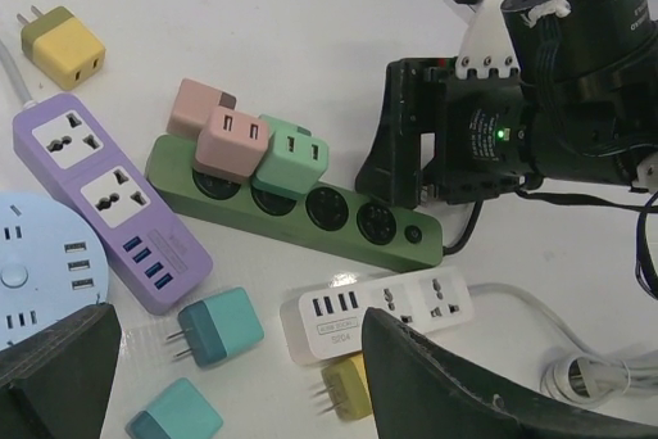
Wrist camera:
Pulling the white power strip located at (x=430, y=299) toward the side edge of the photo it's farthest from: left or right? left
In normalised coordinates running from -1 at the left edge to +1 at the right edge, is the white power strip located at (x=430, y=299)'s horizontal coordinate negative or positive? positive
